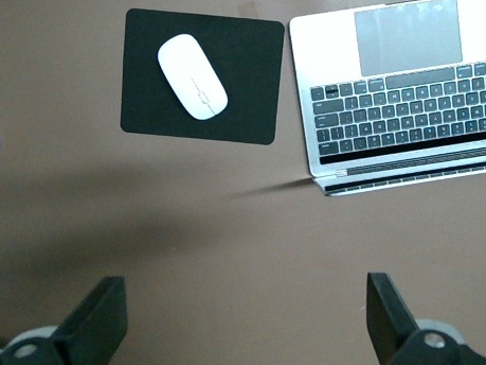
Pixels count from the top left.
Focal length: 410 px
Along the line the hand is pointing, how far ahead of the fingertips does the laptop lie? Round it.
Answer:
38 centimeters along the approach axis.
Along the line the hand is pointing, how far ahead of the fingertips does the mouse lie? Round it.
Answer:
36 centimeters along the approach axis.
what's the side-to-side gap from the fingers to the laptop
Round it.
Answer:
Maybe 19 centimeters right.
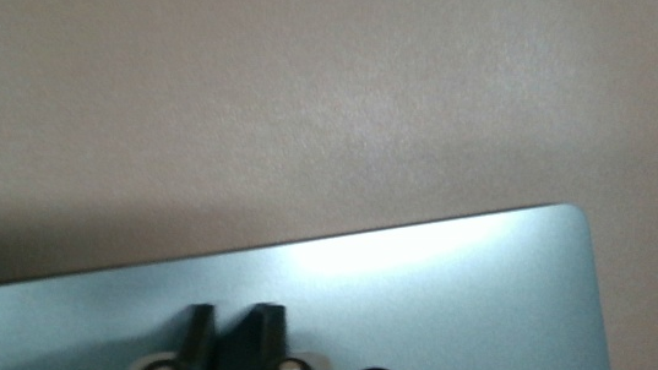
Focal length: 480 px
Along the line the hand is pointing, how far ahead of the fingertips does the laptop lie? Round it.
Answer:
2 centimeters along the approach axis.
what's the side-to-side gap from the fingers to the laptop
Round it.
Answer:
Maybe 9 centimeters right.
